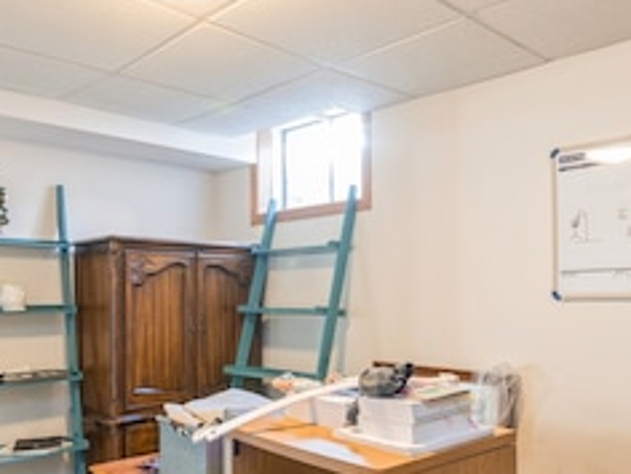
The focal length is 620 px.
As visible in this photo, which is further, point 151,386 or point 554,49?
point 151,386

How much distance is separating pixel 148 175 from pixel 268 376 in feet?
5.09

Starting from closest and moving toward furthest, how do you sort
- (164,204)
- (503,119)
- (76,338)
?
(503,119) → (76,338) → (164,204)

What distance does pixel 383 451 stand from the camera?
123cm

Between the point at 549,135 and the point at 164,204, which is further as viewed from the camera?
the point at 164,204

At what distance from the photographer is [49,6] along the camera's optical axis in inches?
84.7

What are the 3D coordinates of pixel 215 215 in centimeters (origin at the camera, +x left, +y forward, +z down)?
(70, 420, -12)

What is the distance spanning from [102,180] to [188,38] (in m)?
1.49

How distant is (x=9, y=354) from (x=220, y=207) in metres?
1.63

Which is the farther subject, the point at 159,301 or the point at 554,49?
the point at 159,301

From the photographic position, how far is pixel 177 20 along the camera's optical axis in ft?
7.51

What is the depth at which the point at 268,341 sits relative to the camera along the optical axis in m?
3.71

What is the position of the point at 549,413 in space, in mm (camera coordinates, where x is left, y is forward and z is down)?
(-934, 2546, 734)

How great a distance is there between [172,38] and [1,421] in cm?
216

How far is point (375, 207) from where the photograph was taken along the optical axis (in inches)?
128

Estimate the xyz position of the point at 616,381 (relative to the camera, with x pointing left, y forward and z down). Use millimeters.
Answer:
(-1114, 2390, 561)

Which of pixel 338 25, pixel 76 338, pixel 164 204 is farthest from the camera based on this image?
pixel 164 204

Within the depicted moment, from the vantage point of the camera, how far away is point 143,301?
10.4ft

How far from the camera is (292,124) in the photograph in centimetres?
368

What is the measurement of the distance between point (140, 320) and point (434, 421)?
86.3 inches

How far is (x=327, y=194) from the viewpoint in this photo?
3.62 metres

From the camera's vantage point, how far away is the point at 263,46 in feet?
8.28

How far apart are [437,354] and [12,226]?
2.31 meters
